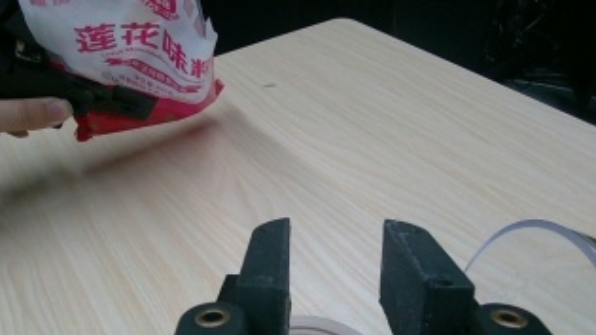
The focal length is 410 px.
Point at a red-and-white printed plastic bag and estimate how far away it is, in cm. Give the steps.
Position in the image: (137, 44)
Opposite edges: (62, 68), (216, 34)
Apparent span = sqrt((216 - 62)**2 + (68 - 34)**2) = 158 px
Real span ~ 12.0 cm
Depth = focal length * real span / apparent span = 410 * 12.0 / 158 = 31.1 cm
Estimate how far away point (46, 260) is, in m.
0.313
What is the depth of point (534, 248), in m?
0.317
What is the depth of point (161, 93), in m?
0.349
